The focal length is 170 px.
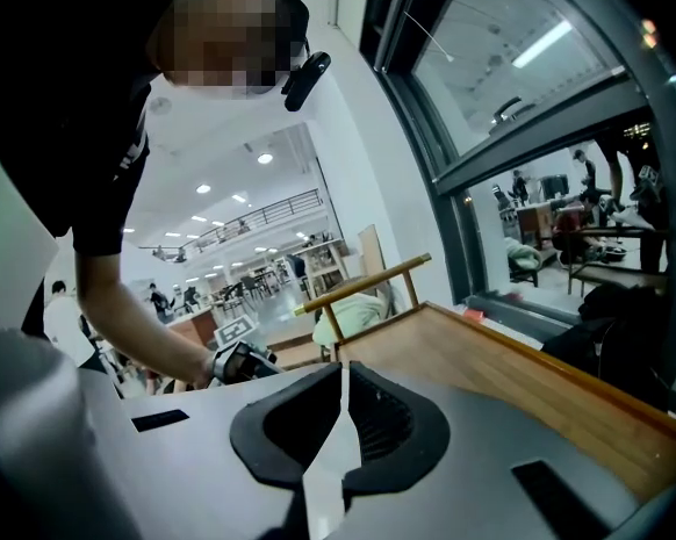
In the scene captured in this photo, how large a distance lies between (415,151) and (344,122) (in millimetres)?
475

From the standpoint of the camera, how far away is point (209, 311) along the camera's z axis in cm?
192.7

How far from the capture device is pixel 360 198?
1.211 metres

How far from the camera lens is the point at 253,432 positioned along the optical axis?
0.148ft

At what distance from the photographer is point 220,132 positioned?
1710 millimetres

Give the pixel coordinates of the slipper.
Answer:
[330,470]

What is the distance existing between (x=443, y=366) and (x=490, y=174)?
704 millimetres

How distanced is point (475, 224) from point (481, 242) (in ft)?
0.341

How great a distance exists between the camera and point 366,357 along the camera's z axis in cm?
35.0

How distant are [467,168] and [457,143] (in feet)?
1.128

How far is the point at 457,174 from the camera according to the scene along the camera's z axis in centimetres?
59.8

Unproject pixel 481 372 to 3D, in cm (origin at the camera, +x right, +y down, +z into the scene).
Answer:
(21.3, 15.0, 19.0)

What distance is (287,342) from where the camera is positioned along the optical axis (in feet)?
5.317

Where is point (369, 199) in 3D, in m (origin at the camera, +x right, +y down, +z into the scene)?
(0.190, -0.427, 1.007)

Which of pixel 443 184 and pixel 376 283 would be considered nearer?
pixel 376 283

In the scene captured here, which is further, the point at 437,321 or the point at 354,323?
the point at 354,323

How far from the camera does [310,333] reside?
1.609 meters

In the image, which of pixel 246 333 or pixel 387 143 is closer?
pixel 246 333
